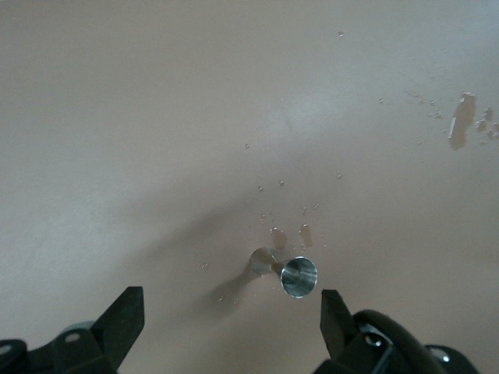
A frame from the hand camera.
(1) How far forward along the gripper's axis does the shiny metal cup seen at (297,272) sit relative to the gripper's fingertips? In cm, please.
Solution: 20.2 centimetres
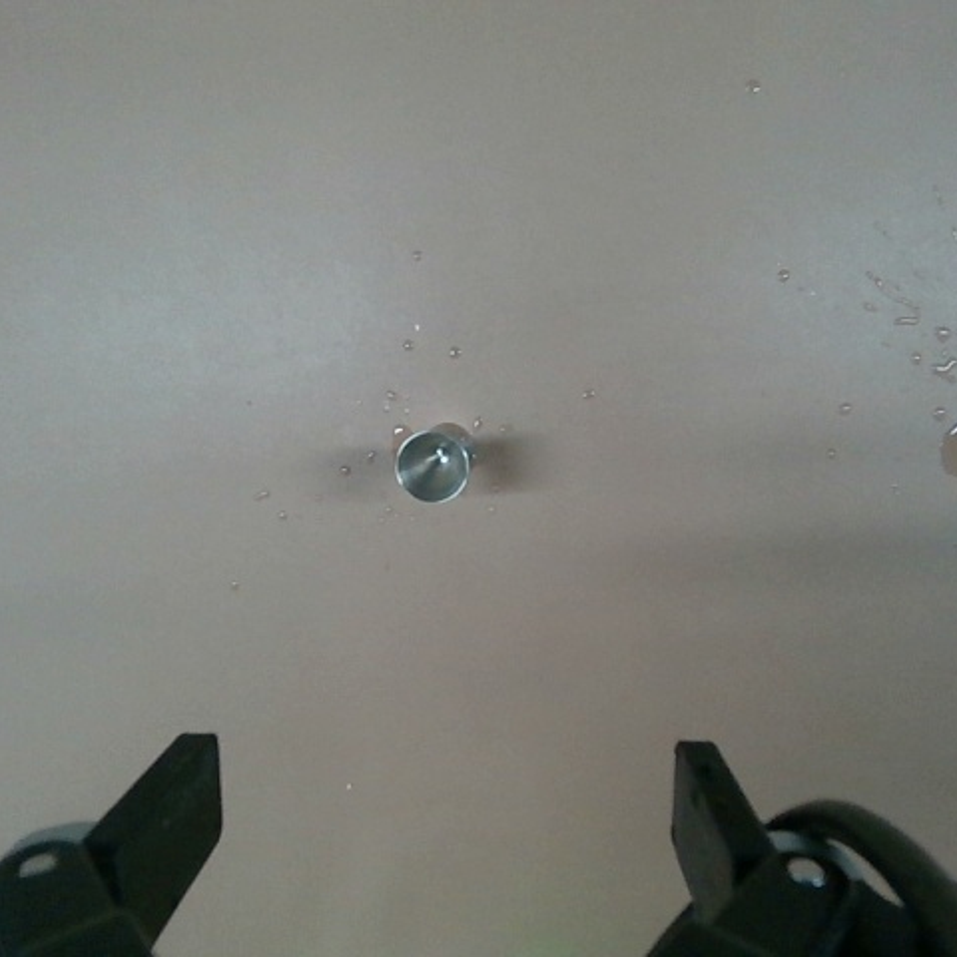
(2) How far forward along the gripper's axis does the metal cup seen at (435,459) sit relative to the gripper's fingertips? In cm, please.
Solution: 35.8 centimetres
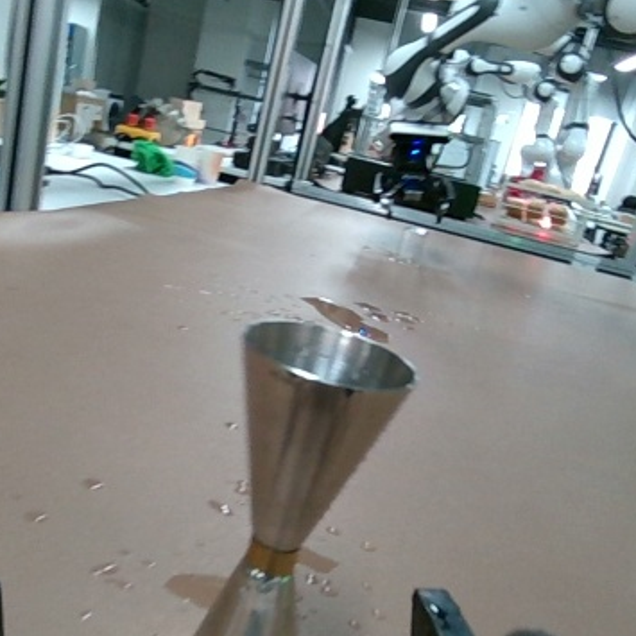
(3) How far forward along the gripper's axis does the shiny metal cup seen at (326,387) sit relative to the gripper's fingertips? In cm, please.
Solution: 2.1 centimetres
